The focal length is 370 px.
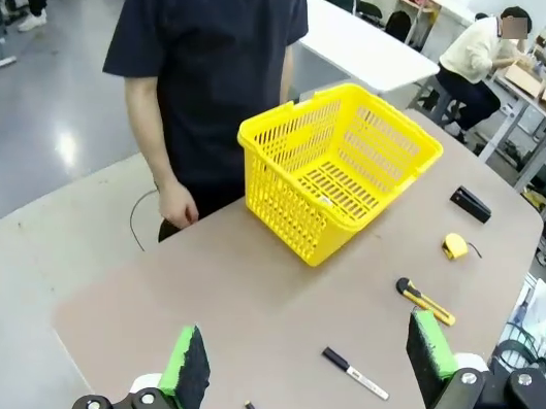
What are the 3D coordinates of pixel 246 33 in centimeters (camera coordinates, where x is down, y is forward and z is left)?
(-32.8, 66.6, 5.3)

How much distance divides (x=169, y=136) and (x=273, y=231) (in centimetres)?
33.5

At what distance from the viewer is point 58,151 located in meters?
1.898

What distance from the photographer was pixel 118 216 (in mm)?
1681

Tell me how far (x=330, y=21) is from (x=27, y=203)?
1748 millimetres

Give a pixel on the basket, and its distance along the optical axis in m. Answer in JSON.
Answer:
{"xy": [285, 201], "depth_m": 0.598}

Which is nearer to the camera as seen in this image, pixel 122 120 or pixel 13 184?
pixel 13 184

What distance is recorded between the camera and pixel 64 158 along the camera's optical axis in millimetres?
1879

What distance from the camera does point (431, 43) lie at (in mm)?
3704

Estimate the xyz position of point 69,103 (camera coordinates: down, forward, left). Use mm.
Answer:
(-678, 2190, 1365)

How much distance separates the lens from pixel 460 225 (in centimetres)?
85.2

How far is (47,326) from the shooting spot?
1.260 m

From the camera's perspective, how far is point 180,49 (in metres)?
0.649

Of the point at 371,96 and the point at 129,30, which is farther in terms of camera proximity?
the point at 371,96

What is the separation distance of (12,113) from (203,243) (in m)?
2.208

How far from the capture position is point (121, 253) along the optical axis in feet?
5.113

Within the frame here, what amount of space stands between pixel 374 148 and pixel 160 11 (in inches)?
20.65

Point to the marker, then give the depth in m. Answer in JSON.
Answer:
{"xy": [356, 374], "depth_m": 0.558}

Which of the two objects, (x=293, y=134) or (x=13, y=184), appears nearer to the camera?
(x=293, y=134)
